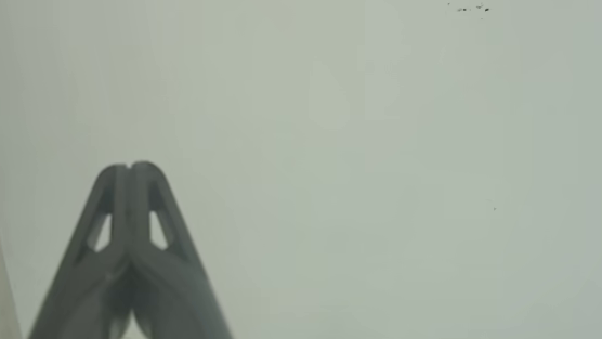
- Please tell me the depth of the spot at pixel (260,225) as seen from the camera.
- Looks like 29.6 inches.
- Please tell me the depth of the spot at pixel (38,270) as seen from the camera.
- Looks like 27.6 inches.
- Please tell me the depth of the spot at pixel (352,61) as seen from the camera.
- Looks like 25.1 inches.
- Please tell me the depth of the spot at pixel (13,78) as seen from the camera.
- Looks like 21.0 inches.
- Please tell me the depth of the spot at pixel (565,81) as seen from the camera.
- Looks like 28.3 inches.
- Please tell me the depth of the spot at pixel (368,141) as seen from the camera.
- Looks like 27.9 inches.
